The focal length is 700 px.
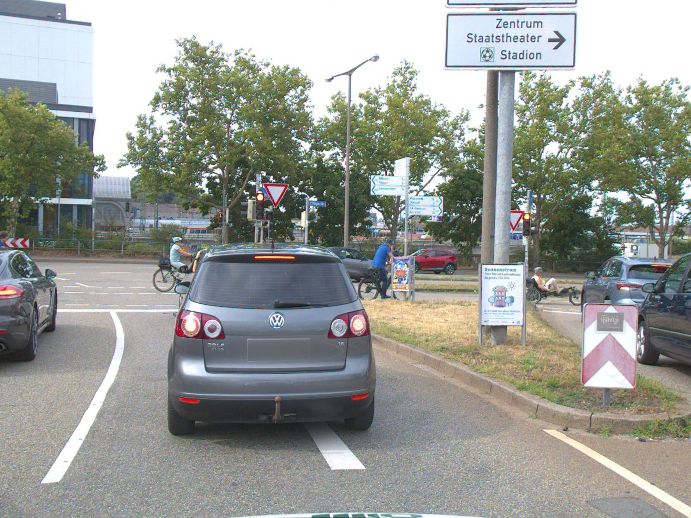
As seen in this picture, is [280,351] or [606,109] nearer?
[280,351]

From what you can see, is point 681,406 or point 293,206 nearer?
point 681,406

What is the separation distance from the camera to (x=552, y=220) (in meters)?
52.7

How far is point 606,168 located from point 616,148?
183 centimetres

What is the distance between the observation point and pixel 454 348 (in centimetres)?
966

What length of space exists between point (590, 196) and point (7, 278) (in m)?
53.2

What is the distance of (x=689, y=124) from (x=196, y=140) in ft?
118

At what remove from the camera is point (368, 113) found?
46784 mm

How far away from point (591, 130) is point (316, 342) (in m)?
49.1

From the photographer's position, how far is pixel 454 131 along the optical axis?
50.0m

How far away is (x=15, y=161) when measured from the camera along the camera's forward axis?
39947 mm

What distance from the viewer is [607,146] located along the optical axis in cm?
5051

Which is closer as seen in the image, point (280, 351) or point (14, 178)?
point (280, 351)

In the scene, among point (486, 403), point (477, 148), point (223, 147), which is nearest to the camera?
point (486, 403)

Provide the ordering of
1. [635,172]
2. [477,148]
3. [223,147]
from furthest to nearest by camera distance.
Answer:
1. [635,172]
2. [477,148]
3. [223,147]

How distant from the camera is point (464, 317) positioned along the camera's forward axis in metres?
14.7

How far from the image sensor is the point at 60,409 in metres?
6.30

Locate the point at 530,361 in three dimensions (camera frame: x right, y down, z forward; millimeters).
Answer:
(2235, 1183, 8473)

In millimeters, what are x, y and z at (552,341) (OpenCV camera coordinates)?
(3118, 1191, 10612)

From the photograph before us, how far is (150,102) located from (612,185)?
31500mm

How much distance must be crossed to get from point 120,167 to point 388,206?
17891 millimetres

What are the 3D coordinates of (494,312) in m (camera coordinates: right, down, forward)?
(2.18, 0.75, 10.27)

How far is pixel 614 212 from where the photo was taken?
2418 inches
